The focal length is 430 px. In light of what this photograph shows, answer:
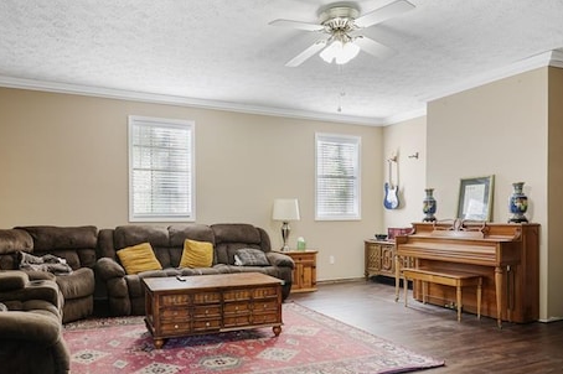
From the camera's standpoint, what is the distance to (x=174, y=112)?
606 cm

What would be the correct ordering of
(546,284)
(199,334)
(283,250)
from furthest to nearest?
(283,250), (546,284), (199,334)

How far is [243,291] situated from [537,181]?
335cm

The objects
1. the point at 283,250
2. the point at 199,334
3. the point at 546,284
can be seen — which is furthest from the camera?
the point at 283,250

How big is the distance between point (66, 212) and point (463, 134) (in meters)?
5.14

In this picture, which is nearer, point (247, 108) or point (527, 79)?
point (527, 79)

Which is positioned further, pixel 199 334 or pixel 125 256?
pixel 125 256

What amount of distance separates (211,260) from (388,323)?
7.71ft

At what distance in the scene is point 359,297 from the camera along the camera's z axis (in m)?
5.86

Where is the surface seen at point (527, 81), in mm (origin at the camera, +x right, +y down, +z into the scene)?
(2657, -1145, 4982)

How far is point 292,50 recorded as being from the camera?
4353 mm

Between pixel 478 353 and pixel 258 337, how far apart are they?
72.8 inches

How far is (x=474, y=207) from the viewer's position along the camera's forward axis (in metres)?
5.40

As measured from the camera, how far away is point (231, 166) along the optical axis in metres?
6.45

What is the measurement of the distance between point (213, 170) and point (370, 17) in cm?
363

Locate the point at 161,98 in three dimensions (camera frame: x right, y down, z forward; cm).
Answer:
(-167, -123, 589)

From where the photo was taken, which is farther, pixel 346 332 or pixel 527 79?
pixel 527 79

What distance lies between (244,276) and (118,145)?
2.73m

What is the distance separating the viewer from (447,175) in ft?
19.2

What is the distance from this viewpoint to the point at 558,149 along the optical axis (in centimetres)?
484

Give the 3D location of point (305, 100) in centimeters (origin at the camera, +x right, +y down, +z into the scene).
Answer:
(33, -125, 637)

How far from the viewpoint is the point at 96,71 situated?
15.7 ft

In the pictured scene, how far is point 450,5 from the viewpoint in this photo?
3515 millimetres
